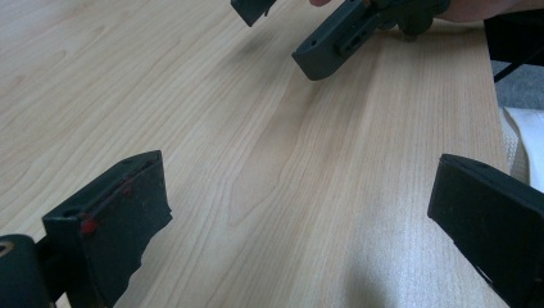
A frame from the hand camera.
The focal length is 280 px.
> Need depth of the spot at (381,190) from the camera. (in millimeters)
143 millimetres
> Estimate the distance that separates the spot at (118,89) and the spot at (381,190). (in millimeters)
197 millimetres
> Tell me how much more distant the spot at (485,90) is than the spot at (231,253). (in millimeters)
67 millimetres
> How far off is the spot at (267,26) from whoever took this picture in millimeters?
264 millimetres
> Which one is more distant from the lens: the spot at (436,121) or the spot at (118,89)?
The spot at (118,89)
> I need to know: is the spot at (322,128) over 120 millimetres from the camera? Answer yes or no.
Yes
> How much is the distance from the spot at (436,121) to the spot at (485,90) in millimeters?
53 millimetres
